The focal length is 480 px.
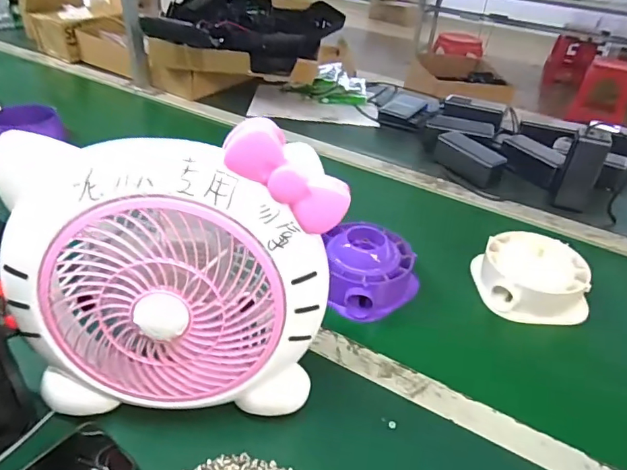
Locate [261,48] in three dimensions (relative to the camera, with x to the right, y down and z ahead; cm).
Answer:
(-10.7, -38.4, 99.5)

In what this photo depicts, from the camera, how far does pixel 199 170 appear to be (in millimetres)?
348

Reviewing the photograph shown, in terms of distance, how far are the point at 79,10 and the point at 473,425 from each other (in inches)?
49.95

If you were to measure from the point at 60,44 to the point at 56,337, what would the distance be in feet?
3.401

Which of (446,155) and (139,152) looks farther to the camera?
(446,155)

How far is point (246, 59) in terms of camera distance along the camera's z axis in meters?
0.972

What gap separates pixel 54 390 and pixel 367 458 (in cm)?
28.7

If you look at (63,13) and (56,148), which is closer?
(56,148)

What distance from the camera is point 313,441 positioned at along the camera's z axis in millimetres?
447

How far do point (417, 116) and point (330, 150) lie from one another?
0.221 m

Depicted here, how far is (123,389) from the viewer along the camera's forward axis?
0.417 metres

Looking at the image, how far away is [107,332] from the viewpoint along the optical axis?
0.385m

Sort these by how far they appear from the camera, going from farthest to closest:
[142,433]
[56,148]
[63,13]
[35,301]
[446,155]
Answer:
[63,13] → [446,155] → [142,433] → [35,301] → [56,148]

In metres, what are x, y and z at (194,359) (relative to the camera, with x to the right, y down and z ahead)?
(-0.098, 0.103, 0.399)

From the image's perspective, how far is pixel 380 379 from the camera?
503 millimetres

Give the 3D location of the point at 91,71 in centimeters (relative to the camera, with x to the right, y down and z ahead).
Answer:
(-54.7, -40.2, 119.3)

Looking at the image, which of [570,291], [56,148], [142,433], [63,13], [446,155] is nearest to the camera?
[56,148]

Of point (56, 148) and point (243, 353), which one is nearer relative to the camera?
point (56, 148)

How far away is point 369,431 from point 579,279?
1.123 feet

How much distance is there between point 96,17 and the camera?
121.5 centimetres

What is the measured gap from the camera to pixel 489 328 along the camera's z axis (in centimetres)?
63.3

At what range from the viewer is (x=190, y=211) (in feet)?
1.159
